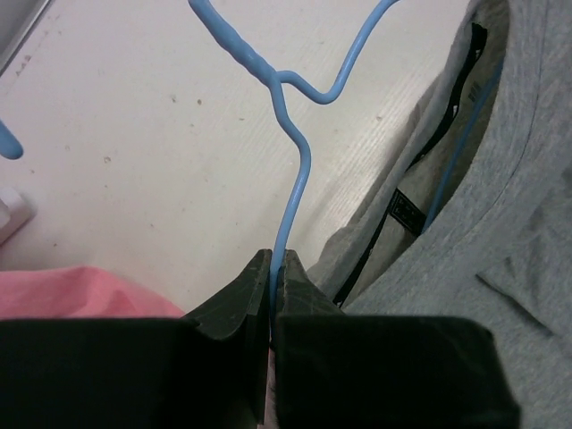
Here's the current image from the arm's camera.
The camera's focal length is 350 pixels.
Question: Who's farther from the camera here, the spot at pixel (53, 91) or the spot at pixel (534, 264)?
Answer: The spot at pixel (53, 91)

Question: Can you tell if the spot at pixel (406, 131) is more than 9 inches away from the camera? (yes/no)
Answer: Yes

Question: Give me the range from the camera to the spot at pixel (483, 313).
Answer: 11.2 inches

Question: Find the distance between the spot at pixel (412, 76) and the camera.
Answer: 12.5 inches

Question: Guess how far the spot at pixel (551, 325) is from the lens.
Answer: 10.4 inches

